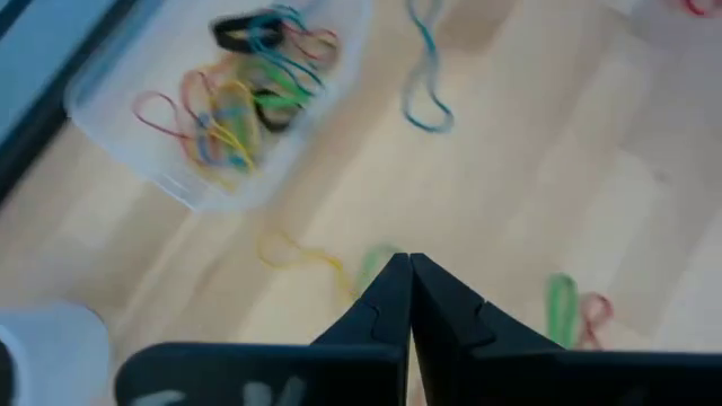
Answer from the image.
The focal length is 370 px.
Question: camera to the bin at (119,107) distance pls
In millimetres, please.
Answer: 331

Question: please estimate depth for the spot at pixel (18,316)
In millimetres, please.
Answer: 252

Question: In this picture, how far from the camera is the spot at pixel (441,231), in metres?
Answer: 0.306

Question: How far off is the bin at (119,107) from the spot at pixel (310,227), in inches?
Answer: 8.3

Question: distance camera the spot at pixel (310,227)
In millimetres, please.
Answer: 310

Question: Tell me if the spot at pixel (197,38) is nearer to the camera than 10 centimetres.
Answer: nope

